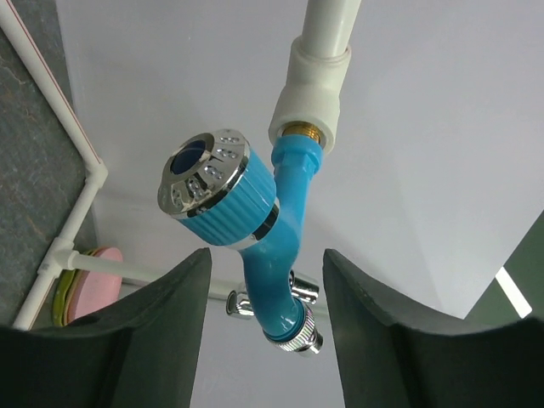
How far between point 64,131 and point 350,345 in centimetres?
62.6

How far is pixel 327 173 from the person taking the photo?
66.3 centimetres

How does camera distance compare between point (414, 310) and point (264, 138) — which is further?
point (264, 138)

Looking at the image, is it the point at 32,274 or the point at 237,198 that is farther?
the point at 32,274

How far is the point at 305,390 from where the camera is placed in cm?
70.6

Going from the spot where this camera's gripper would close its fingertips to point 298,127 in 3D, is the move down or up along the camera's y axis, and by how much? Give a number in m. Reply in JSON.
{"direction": "up", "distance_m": 0.062}

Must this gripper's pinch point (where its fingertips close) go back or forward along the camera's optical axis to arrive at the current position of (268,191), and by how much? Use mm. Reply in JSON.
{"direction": "back", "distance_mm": 29}

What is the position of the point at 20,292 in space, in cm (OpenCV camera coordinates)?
(-40.0, 14.1, 52.6)

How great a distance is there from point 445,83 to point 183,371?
0.61 m

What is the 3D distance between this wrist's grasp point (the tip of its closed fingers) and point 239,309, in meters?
0.14

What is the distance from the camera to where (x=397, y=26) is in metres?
0.52

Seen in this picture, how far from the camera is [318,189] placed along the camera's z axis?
0.68 meters

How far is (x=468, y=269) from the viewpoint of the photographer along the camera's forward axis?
787mm

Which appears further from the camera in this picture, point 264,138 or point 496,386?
point 264,138

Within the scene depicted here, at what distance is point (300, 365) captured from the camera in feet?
2.47

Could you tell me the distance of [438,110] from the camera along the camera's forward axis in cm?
58.2

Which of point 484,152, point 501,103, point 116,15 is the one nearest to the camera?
point 116,15

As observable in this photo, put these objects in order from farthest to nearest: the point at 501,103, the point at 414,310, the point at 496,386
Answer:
the point at 501,103
the point at 414,310
the point at 496,386

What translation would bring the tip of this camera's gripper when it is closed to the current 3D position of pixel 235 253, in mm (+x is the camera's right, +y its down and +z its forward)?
(-82, 98, 657)

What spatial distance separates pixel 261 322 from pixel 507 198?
72.3cm

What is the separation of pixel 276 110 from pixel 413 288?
2.578ft

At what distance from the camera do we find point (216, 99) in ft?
1.97

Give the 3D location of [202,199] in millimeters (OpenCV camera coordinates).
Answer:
(-22, -2, 107)

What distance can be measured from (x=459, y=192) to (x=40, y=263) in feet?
2.61

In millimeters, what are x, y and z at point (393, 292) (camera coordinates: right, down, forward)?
(34, 25, 92)

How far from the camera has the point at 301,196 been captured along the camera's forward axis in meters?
0.16

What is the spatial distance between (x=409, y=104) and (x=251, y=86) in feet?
0.92
